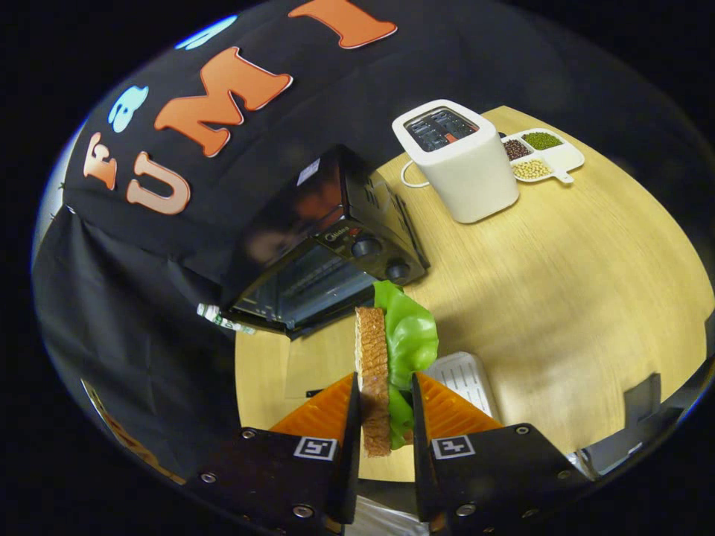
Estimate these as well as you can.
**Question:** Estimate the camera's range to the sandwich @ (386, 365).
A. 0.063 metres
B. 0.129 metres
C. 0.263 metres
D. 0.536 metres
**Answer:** B.

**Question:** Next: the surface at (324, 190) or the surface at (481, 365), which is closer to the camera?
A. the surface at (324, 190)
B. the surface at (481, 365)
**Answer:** B.

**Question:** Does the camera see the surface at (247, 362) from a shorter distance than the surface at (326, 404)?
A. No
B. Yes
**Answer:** A.

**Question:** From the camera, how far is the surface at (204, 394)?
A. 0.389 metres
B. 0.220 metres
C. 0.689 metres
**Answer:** C.

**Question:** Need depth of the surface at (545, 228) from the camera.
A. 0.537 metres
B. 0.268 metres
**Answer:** B.

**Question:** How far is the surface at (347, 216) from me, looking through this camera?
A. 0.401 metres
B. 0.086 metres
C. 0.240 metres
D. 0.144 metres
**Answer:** C.

